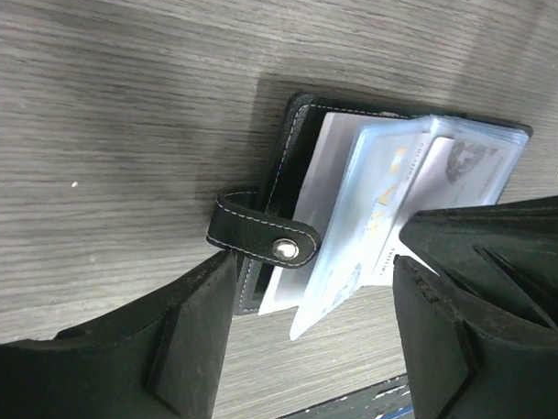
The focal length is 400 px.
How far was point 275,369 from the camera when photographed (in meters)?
0.233

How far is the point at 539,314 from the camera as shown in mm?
149

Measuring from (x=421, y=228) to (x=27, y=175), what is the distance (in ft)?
0.490

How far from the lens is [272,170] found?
0.151 metres

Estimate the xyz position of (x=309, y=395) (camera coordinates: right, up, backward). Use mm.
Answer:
(21, -127, -269)

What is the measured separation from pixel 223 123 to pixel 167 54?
28 millimetres

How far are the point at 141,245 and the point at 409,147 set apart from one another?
11.6cm

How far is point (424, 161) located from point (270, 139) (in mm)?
77

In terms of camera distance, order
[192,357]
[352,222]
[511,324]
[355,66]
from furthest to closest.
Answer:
1. [352,222]
2. [355,66]
3. [192,357]
4. [511,324]

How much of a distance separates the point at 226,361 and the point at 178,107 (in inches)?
5.42

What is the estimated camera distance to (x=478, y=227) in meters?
0.158

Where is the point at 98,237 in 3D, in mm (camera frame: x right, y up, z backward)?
(-61, -10, -141)

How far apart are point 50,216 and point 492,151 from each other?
0.194m

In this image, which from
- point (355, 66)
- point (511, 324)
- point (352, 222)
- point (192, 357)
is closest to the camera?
point (511, 324)

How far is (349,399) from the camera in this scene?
29.9 cm

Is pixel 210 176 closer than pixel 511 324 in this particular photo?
No

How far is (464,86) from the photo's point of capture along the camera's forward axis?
0.566 ft

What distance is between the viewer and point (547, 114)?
0.210m

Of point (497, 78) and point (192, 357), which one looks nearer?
point (192, 357)

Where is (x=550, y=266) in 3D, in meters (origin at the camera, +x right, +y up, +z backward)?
(0.107, -0.022, -0.145)

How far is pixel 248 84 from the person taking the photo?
0.133 m

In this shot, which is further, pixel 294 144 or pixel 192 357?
pixel 294 144

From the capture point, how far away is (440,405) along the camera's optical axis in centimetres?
8.8
